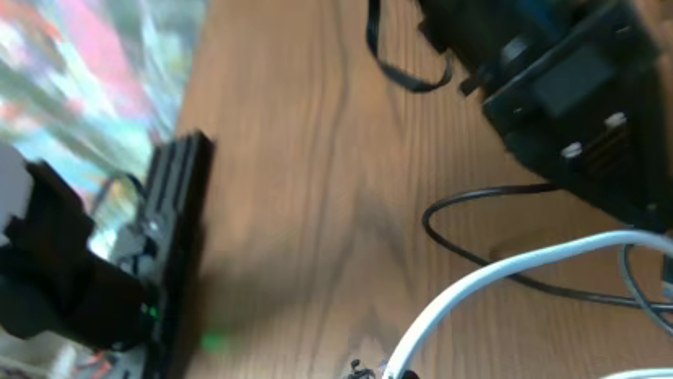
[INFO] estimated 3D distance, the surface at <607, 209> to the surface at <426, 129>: 209 millimeters.
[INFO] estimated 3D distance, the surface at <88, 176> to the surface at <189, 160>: 762 millimeters.
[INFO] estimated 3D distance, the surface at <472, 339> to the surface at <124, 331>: 249 millimeters.
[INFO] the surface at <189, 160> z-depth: 523 millimeters.
